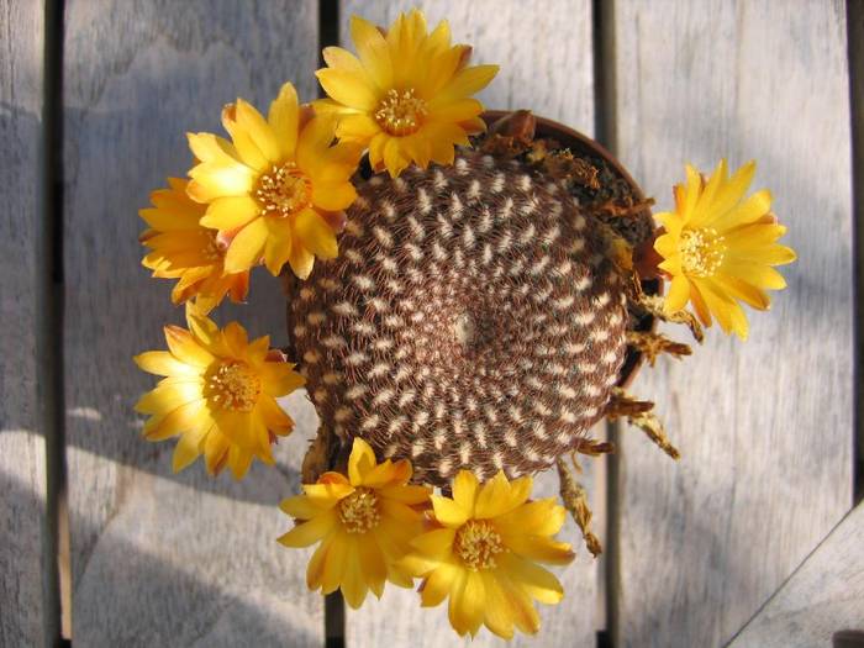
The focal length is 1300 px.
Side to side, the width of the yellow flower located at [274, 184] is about 37 millimetres.
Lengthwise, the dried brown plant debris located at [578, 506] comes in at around 26 millimetres.
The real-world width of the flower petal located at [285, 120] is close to 7 millimetres.
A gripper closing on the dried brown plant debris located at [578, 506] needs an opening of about 5 millimetres.
